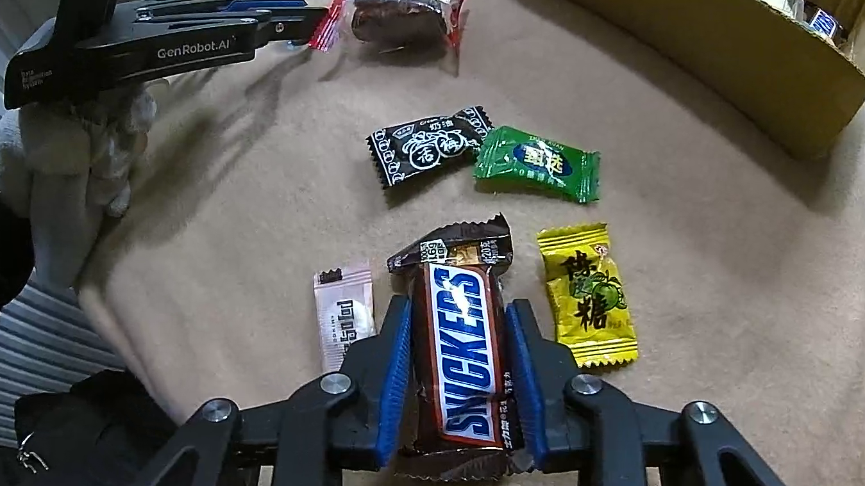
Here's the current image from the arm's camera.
Q1. If you numbered the pink sachet seen at (344, 314) and the green sweet seen at (537, 164) from left to right, which would get number 1: the pink sachet seen at (344, 314) or the green sweet seen at (537, 164)?
A1. The pink sachet.

Q2. Panning which way, right or left, would be a mistake if you want the yellow sweet seen at (588, 298) centred in the shot?
A2. Left.

Q3. Which edge of the image, left or right, should be trimmed inward to remove the yellow sweet seen at (588, 298) while keeping the black sweet seen at (431, 148)?
A3. Right.

